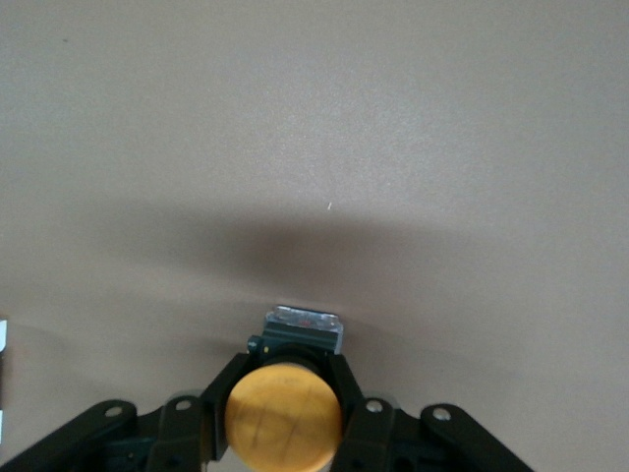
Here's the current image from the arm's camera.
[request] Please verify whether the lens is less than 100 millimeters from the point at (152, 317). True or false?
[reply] False
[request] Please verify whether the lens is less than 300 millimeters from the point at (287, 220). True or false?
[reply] True
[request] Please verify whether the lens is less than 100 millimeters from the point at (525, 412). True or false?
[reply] False
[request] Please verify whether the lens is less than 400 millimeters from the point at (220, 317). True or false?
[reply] True
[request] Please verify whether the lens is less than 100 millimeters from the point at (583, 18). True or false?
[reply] False
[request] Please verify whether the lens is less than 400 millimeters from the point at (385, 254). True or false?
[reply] True
